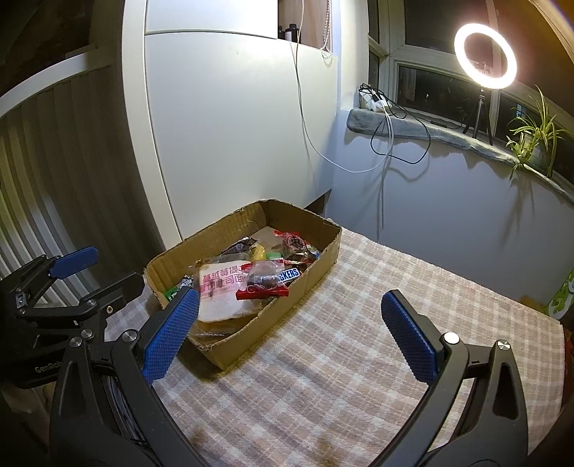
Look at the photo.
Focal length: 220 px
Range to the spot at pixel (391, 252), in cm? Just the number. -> 37
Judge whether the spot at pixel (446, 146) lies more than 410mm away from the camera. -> yes
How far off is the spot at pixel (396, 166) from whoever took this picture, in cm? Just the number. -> 66
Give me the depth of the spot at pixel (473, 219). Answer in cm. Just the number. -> 54
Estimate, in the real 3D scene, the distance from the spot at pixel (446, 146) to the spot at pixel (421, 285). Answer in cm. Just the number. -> 48
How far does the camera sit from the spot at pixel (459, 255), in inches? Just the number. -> 24
